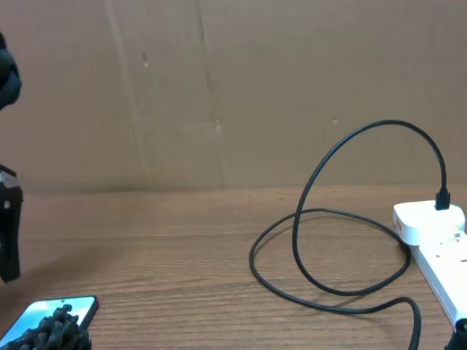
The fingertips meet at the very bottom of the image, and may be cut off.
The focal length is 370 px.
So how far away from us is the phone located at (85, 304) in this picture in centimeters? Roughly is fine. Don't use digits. Thirty-eight centimetres
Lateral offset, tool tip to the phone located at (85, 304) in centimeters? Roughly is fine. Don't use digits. Left twenty centimetres
